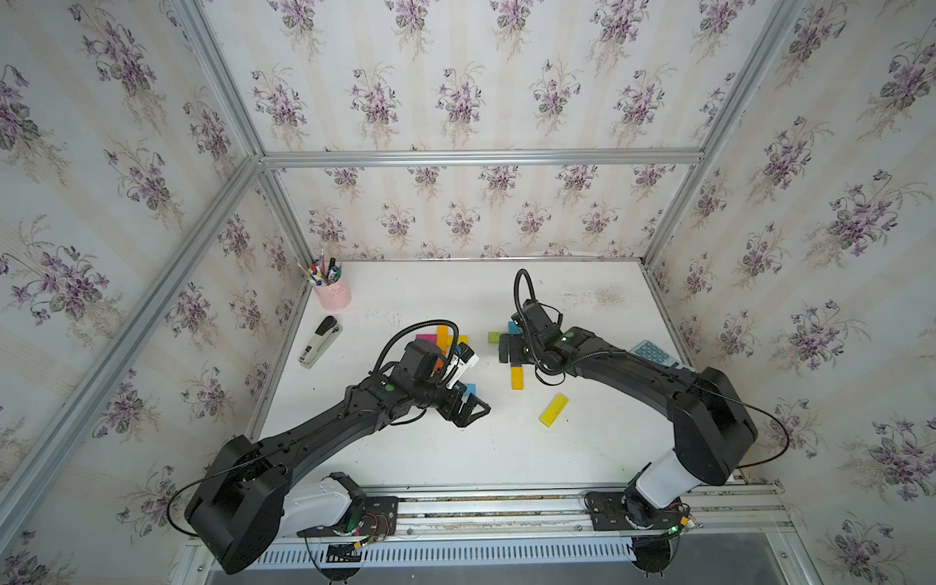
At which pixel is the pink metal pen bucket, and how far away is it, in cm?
(336, 297), 104.6 cm
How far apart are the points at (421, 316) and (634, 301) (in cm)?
67.7
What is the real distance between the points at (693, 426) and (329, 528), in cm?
70.3
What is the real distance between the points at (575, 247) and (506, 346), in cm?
61.7
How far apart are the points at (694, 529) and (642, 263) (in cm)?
82.7
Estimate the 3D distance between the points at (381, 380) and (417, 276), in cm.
66.1
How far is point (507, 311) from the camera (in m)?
1.104
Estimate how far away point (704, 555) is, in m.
0.711
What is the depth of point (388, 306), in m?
1.110
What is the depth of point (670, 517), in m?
0.745
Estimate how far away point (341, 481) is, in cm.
65.6
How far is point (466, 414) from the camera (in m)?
0.693
